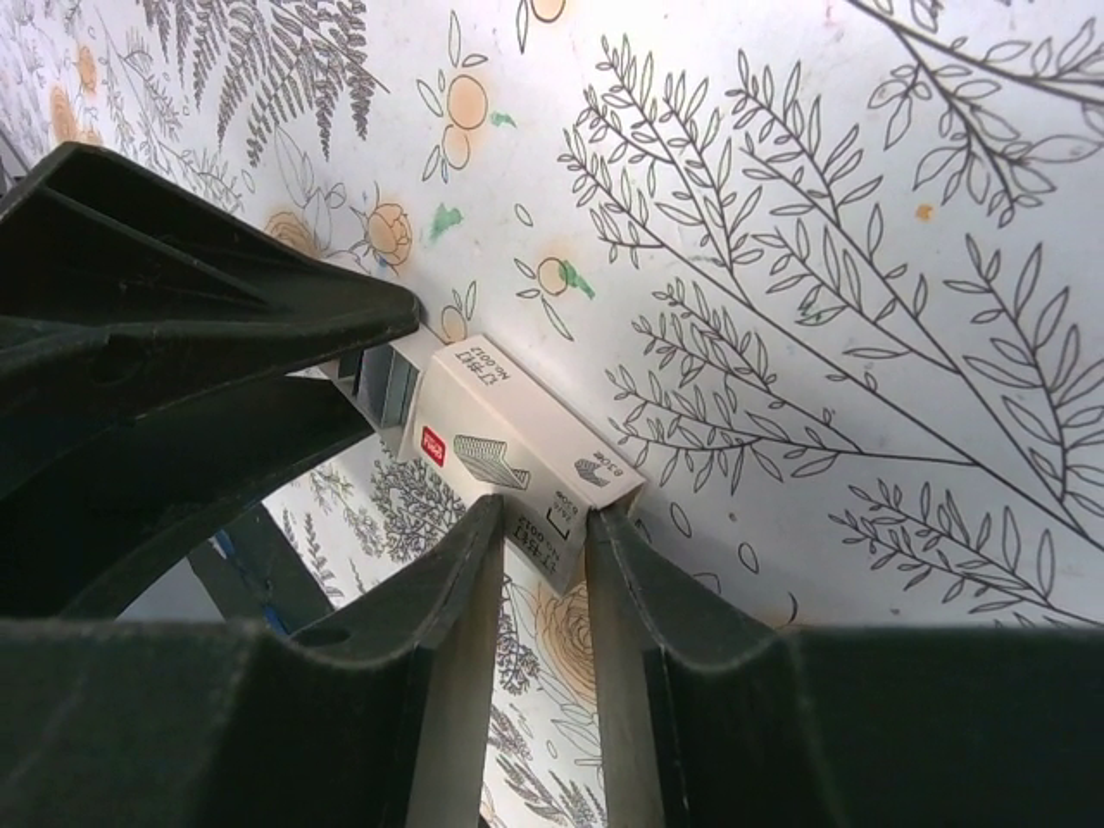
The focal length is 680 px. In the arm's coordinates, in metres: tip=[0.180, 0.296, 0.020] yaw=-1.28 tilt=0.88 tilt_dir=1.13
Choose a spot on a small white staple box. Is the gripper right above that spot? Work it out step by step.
Small white staple box: pixel (454, 406)
Going straight down, the gripper lands at: (546, 508)
Gap right in the image ~ -0.022 m
Gap up in the image ~ 0.021 m
Image right, in the arm's axes = (cos(yaw), sin(yaw)) = (cos(-1.28), sin(-1.28)) = (0.287, -0.958)
Image up, in the arm's axes = (-sin(yaw), cos(yaw)) = (0.958, 0.287)
Move = gap right * image right + gap up * image up = -0.022 * (0.287, -0.958) + 0.021 * (0.958, 0.287) = (0.014, 0.027) m
New position = tip + move = (0.180, 0.296) + (0.014, 0.027) = (0.194, 0.323) m
Length of the move = sqrt(0.014**2 + 0.027**2) = 0.030 m
Lined up (within 0.02 m)? 0.030 >= 0.02, so no
